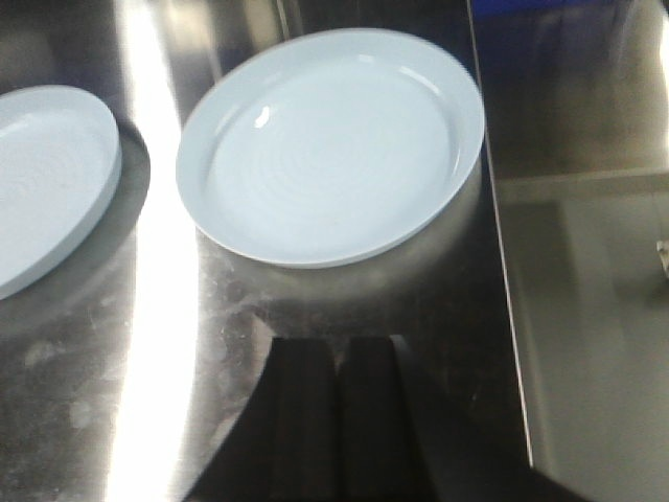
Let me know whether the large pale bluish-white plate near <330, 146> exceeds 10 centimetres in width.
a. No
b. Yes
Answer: b
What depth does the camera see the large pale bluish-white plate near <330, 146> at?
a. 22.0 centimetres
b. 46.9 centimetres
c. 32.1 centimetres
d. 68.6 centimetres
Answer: c
